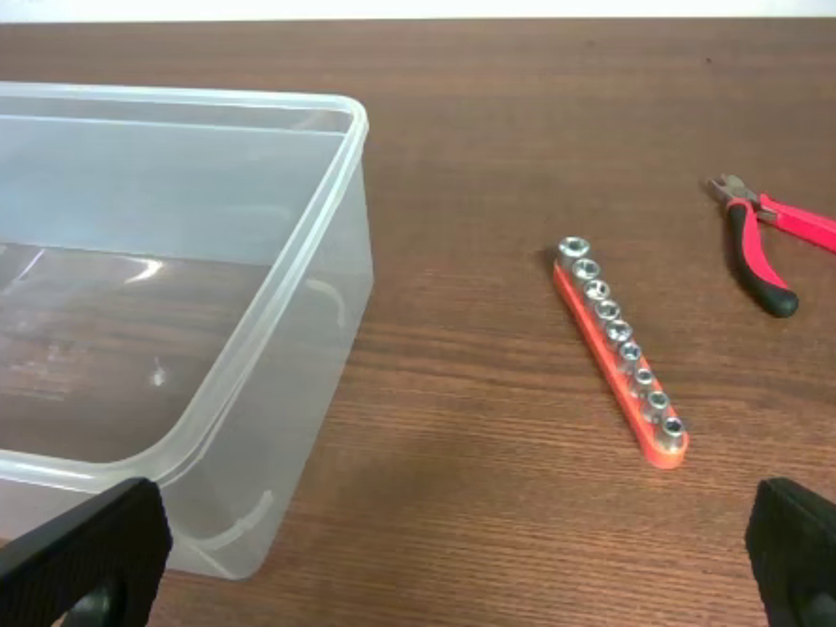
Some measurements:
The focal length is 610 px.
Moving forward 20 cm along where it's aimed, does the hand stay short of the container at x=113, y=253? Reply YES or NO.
YES
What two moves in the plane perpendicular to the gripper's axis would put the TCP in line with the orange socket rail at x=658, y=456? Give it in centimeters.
To center the orange socket rail at x=658, y=456 on the tool axis, the gripper moves 8.0 cm to the right and 8.9 cm down.
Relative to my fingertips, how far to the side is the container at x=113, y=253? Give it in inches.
Maybe 8.0 in to the left.
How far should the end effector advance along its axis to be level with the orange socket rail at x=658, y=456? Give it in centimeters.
That'd be 11.8 cm.
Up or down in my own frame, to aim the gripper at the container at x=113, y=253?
To aim directly at the container at x=113, y=253, the end effector must shift, in its own frame, down.
